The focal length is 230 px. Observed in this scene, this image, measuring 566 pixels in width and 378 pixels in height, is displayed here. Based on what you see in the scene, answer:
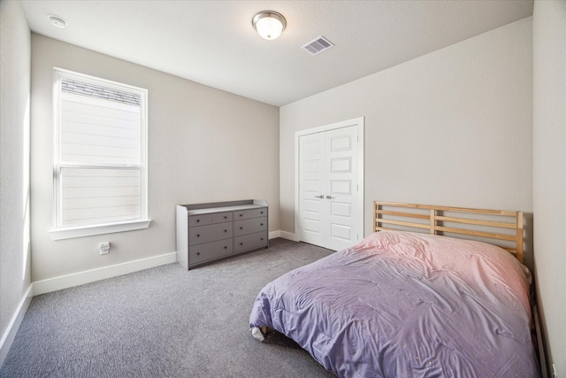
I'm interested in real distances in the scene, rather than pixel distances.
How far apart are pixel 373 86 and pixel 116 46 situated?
10.8 feet

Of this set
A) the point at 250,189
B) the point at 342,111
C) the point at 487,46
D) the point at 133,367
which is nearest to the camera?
the point at 133,367

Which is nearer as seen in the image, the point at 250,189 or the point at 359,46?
the point at 359,46

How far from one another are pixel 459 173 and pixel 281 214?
311cm

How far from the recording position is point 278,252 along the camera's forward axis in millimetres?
3799

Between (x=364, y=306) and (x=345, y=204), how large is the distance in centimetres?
243

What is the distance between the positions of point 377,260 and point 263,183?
9.41ft

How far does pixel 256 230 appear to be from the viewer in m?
3.91

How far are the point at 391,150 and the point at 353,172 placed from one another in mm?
645

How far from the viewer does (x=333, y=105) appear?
3.82 meters

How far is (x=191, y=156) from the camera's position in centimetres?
356

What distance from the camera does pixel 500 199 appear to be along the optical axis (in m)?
2.33

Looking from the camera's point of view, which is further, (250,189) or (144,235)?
(250,189)

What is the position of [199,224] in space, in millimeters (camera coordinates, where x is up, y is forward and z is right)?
(-494, 3184, -1168)

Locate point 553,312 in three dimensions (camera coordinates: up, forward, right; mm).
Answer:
(-606, 1115, 1323)

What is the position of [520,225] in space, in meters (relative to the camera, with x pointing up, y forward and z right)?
(-0.34, 2.14, 2.23)

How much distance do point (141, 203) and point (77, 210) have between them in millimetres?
663

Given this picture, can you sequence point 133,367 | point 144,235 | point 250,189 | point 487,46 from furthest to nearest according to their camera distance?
point 250,189 > point 144,235 > point 487,46 > point 133,367

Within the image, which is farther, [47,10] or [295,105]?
[295,105]

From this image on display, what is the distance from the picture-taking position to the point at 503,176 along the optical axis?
231 cm

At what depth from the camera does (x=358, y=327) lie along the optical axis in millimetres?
1252

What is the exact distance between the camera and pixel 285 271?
9.98 feet

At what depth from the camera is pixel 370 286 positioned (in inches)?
63.5
